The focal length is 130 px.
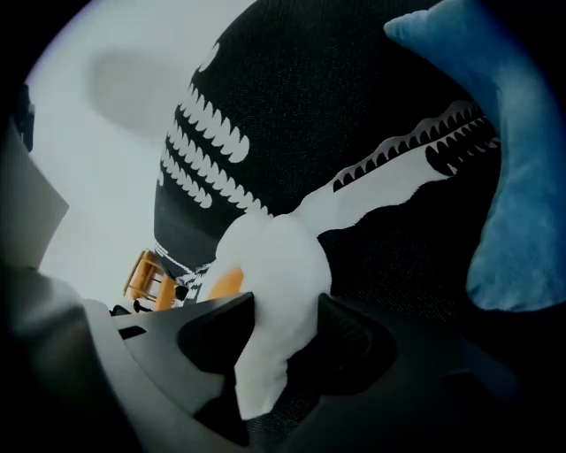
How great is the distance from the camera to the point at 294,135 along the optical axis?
0.481 feet

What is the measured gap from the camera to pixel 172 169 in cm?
21.1

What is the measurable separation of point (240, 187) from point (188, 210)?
6.77 inches

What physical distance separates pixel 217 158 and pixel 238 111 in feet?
0.259

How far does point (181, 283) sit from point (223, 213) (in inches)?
31.90

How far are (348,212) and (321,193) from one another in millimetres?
54

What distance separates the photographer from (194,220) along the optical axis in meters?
0.300

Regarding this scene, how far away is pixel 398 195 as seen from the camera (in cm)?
12.1

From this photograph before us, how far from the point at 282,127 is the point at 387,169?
0.139m

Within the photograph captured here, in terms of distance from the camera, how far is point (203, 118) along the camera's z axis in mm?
141

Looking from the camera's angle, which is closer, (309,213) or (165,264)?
(309,213)

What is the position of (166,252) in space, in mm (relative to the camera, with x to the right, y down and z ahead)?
(-588, 120, 515)

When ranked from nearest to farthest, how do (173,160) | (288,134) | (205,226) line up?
(288,134), (173,160), (205,226)

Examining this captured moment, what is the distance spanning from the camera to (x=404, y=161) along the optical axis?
4.70 inches

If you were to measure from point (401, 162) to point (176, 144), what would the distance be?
34.6 centimetres

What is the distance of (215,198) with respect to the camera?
238 mm

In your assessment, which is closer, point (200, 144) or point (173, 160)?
point (200, 144)

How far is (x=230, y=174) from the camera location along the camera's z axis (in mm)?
198

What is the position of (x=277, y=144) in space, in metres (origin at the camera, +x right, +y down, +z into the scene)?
(-0.013, -0.108, 0.157)

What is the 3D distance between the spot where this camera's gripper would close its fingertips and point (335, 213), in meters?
0.121

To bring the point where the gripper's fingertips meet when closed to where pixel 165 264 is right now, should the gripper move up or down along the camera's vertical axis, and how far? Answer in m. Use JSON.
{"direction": "down", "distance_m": 0.176}

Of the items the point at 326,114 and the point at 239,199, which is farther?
the point at 239,199

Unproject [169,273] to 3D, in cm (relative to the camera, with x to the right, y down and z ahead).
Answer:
(-77.9, 30.2, 68.7)

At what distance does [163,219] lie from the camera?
34.3 centimetres

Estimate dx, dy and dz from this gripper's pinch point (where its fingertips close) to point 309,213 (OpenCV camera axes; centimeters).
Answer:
(4.1, -7.5, 9.5)

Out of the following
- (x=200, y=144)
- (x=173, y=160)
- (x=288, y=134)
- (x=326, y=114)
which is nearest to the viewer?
(x=326, y=114)

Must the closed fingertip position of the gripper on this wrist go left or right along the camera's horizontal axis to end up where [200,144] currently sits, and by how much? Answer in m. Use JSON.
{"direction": "left", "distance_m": 0.131}
